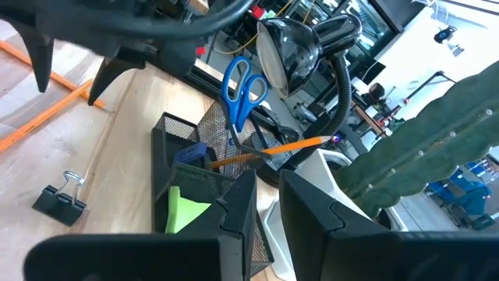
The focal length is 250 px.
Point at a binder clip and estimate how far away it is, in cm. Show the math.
Position in the image: (61, 206)
Edges: (48, 186), (83, 210)
Apparent span = sqrt((83 - 48)**2 + (210 - 186)**2) = 42 px
Real span ~ 3.2 cm
Distance from the camera = focal length * real span / apparent span = 250 * 3.2 / 42 = 19.0 cm
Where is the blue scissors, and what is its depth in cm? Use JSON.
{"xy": [239, 104], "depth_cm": 35.1}
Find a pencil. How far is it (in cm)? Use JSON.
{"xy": [316, 140], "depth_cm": 30.1}
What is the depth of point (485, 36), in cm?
390.3
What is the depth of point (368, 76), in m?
3.608
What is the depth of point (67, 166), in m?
0.240
